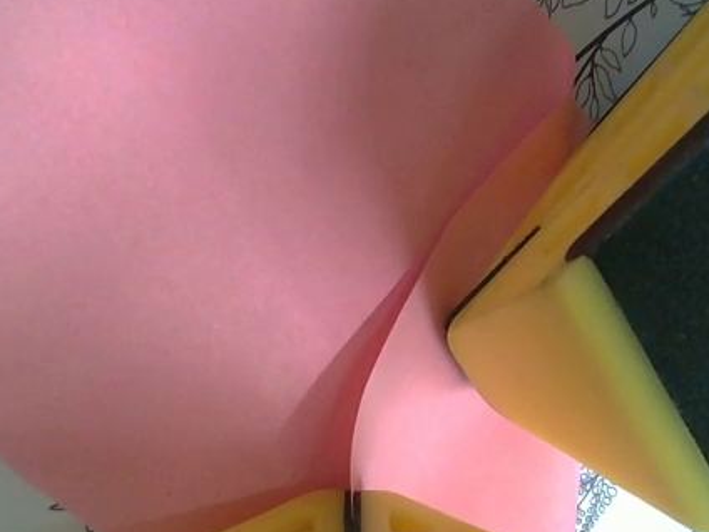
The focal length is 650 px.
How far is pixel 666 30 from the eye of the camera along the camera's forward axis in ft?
0.363

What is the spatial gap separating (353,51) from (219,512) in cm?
6.5

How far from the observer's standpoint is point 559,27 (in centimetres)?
10.3

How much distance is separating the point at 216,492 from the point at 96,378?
0.88 inches

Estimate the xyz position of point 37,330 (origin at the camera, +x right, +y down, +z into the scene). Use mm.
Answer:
(-38, 8, 77)

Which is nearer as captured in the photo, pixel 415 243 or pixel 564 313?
pixel 564 313

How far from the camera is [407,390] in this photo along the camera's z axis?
0.095 meters

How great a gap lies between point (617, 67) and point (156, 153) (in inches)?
2.95

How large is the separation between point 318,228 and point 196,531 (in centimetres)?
4.4

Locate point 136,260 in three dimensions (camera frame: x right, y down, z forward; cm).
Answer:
(-2.7, -0.1, 8.1)

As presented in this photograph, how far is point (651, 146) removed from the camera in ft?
0.211

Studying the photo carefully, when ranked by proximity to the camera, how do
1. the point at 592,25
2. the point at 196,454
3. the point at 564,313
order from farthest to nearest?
the point at 592,25
the point at 196,454
the point at 564,313

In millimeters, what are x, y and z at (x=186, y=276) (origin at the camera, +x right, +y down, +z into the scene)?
(-22, 1, 83)

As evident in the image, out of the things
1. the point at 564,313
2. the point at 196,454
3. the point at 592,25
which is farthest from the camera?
the point at 592,25

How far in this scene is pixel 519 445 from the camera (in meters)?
0.103

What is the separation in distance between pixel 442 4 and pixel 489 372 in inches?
2.08

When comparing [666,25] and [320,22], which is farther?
[666,25]

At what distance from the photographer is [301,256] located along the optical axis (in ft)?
0.291

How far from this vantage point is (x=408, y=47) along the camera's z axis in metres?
0.093

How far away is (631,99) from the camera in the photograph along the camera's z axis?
0.092 m

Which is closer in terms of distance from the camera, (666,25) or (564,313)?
(564,313)

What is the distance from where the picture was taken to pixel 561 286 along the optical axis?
0.061 m
